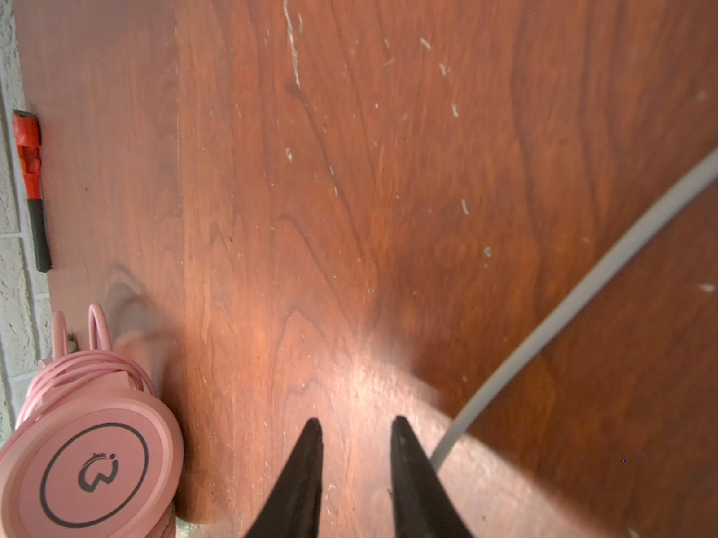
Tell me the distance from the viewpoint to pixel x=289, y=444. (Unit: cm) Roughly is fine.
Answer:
16 centimetres
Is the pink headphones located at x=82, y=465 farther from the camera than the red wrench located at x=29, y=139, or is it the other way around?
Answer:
the red wrench
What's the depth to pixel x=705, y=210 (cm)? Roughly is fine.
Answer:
6 centimetres
